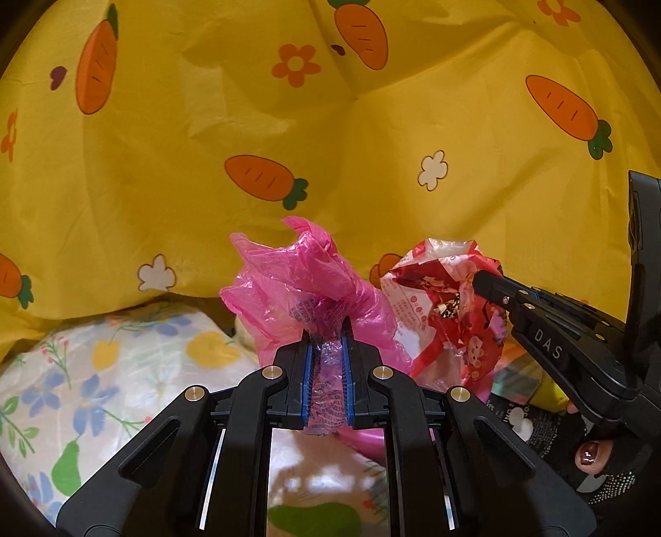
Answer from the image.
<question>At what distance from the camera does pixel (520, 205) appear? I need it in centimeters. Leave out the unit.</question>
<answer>30.0</answer>
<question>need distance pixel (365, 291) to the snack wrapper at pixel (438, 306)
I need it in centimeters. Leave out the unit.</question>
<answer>9.6</answer>
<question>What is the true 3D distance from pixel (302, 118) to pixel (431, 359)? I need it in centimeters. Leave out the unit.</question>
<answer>43.0</answer>
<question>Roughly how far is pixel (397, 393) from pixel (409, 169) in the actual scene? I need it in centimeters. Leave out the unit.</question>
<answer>42.0</answer>
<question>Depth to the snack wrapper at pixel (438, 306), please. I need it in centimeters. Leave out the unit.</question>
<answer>19.3</answer>
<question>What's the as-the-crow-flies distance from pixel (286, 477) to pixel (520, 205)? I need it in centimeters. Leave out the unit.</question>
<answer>46.9</answer>
